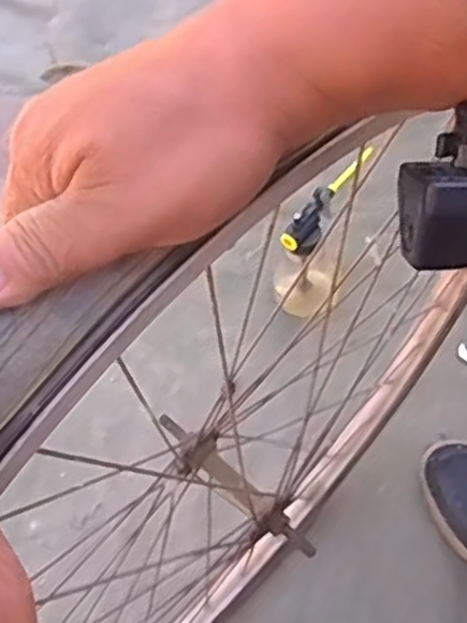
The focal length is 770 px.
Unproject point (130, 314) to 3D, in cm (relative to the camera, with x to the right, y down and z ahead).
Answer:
(-3.4, 0.1, 25.6)

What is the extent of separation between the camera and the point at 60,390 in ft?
0.82

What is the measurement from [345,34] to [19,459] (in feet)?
0.53

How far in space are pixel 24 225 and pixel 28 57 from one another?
1026 mm

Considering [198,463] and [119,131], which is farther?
[198,463]

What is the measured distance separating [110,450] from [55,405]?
63.6cm

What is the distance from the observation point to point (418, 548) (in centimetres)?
79.9

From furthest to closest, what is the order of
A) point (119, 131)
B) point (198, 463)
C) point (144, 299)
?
point (198, 463)
point (144, 299)
point (119, 131)

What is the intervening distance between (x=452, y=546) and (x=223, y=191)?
2.166ft

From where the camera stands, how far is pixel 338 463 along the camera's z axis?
783 mm

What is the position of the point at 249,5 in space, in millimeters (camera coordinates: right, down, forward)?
(4, -85, 217)

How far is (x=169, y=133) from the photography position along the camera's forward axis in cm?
21.8

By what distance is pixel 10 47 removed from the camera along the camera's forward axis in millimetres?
1179

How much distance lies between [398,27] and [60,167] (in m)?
0.10

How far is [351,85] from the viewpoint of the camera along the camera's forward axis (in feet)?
0.72

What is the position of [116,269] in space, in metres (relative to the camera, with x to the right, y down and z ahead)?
(-0.038, -0.014, 0.249)

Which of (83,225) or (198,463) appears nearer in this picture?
(83,225)

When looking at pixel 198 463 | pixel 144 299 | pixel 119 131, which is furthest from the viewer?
pixel 198 463

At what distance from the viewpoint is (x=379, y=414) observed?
30.18 inches

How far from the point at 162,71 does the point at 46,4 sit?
111.3 cm

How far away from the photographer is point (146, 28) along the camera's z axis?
117.9 centimetres

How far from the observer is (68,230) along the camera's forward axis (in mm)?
226
